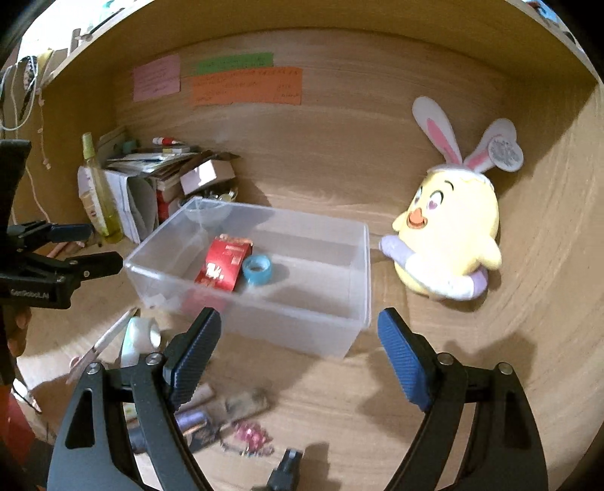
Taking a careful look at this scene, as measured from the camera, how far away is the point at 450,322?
0.257 meters

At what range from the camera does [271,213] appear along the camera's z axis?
31.2 centimetres

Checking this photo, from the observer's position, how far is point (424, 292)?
260 millimetres

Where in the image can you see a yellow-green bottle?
(96, 193)

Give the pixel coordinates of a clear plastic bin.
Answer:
(362,272)

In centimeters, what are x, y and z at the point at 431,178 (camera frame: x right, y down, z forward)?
(16.9, -9.1, 24.9)

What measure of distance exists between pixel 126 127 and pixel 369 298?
24.24 inches

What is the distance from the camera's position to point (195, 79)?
309 mm

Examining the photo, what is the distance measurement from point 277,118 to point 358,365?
0.365m

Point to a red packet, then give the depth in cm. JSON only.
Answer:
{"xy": [223, 264], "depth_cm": 29.6}

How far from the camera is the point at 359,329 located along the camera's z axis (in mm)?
175

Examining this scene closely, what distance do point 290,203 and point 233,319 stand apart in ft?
0.845

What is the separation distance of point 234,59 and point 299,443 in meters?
0.510

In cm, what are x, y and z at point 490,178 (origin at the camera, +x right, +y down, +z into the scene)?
(27.9, -10.5, 23.8)

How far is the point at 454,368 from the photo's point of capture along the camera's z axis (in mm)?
60

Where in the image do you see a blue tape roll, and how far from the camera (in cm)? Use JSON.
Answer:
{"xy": [258, 269], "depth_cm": 31.1}

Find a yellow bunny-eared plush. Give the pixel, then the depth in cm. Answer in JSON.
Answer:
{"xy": [449, 234], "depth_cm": 21.9}

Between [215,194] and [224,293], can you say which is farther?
[215,194]

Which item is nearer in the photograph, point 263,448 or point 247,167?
point 263,448

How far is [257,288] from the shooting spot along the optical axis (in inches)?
11.65

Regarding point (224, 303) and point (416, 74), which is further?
point (416, 74)

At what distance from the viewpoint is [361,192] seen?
1.220 ft
